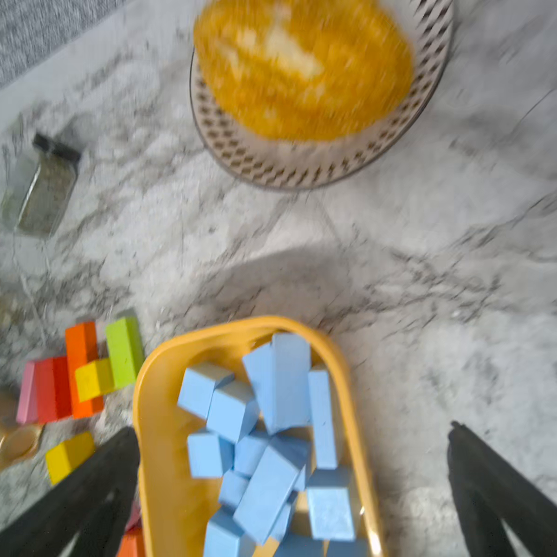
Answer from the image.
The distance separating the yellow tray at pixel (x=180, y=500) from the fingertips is 22 cm.
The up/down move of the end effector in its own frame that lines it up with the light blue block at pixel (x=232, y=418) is 12 cm down.
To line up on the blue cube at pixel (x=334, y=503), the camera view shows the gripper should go down.
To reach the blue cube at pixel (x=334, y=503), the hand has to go right.
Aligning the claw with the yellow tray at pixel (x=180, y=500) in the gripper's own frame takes 9 cm left and 18 cm down.
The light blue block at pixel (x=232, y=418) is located 17 cm from the end effector's fingertips.
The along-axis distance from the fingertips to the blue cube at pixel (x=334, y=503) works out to 6 cm.
